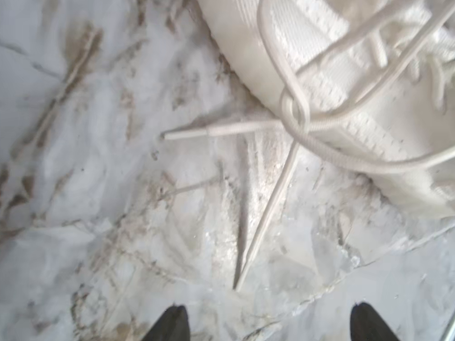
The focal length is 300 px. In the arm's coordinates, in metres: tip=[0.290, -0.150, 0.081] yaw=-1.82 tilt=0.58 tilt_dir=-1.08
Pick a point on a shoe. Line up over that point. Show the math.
Shoe: pixel (382, 94)
Going straight down, the gripper lands at: (210, 239)
Offset right in the image ≈ 0.071 m
Offset up in the image ≈ 0.070 m
Image right, in the arm's axes = (cos(yaw), sin(yaw)) = (cos(-1.82), sin(-1.82)) = (-0.247, -0.969)
Image up, in the arm's axes = (-sin(yaw), cos(yaw)) = (0.969, -0.247)
Move = offset right × image right + offset up × image up = 0.071 × (-0.247, -0.969) + 0.070 × (0.969, -0.247) = (0.050, -0.086) m
Goal = tip + move = (0.290, -0.150) + (0.050, -0.086) = (0.340, -0.236) m
Length of the move = √(0.050² + (-0.086)²) = 0.099 m
Lined up to begin with (within 0.02 m)? 0.099 ≥ 0.02, so no
